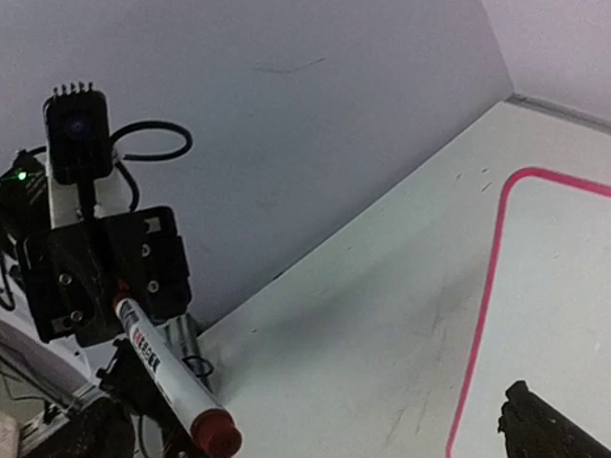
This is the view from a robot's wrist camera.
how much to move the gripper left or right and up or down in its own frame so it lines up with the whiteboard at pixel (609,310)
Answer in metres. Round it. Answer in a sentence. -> Aligning the claw with the whiteboard at pixel (609,310) in the end effector's frame takes 0.17m to the right and 0.07m down.
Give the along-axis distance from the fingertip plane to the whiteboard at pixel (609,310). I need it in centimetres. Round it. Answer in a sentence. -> In the pointing direction, the distance still to close between the jaws and the whiteboard at pixel (609,310) is 11cm.
